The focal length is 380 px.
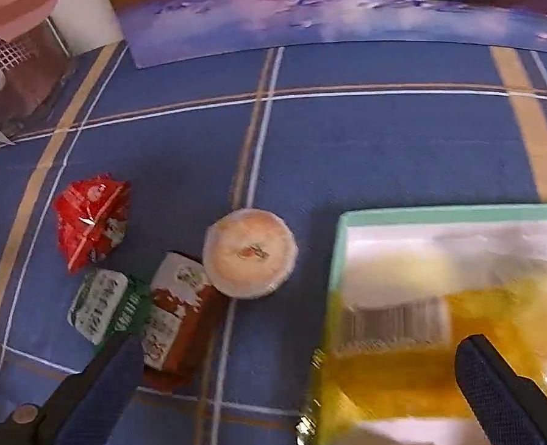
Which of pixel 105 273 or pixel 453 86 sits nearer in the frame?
pixel 105 273

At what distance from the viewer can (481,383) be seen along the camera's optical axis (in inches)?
3.19

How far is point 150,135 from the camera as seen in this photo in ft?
0.99

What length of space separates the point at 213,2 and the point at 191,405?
31.5 cm

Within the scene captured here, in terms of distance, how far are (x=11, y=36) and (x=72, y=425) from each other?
28.8cm

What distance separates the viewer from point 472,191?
8.25 inches

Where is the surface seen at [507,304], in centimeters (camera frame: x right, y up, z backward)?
(8.8, -3.1, -12.0)

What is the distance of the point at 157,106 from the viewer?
31.9cm

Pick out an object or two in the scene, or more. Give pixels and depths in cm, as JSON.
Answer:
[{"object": "red packet", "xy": [91, 222], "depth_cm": 21.9}, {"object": "green-and-white packet", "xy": [103, 304], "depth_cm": 18.0}, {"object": "round pastry", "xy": [250, 253], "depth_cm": 18.7}, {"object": "mint-edged white box", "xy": [521, 216], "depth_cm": 17.1}, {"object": "brown packet", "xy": [174, 326], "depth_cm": 19.0}, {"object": "yellow bag", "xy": [399, 356], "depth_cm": 12.4}]

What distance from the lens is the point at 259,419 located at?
179 millimetres

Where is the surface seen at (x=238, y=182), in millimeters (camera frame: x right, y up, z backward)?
(-24, 27, -254)

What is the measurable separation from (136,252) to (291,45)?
0.22 metres

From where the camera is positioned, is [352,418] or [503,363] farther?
[352,418]

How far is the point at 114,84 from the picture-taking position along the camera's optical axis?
0.36 metres

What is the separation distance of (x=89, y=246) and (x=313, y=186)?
149 mm

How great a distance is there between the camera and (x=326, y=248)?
216 mm

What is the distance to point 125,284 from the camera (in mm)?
182

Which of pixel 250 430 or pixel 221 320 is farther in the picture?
pixel 221 320
